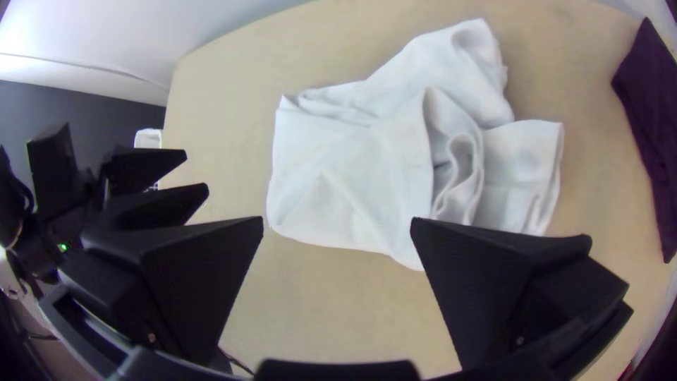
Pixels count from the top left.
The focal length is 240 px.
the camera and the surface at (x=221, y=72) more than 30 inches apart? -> nope
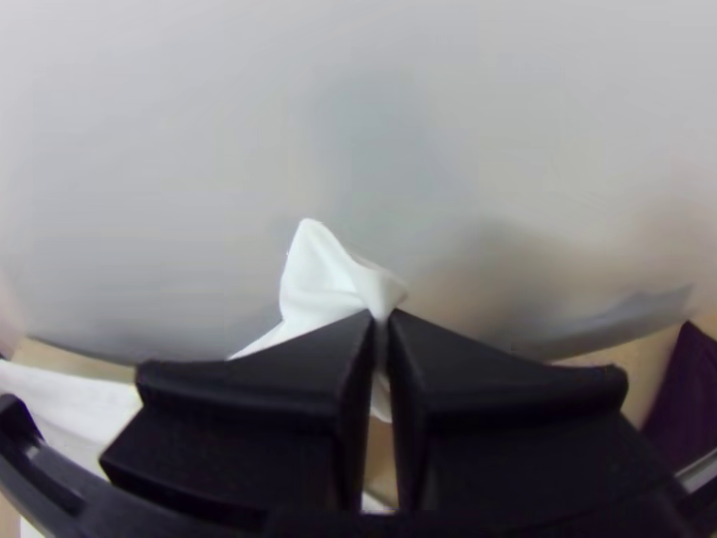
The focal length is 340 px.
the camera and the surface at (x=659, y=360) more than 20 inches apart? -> nope
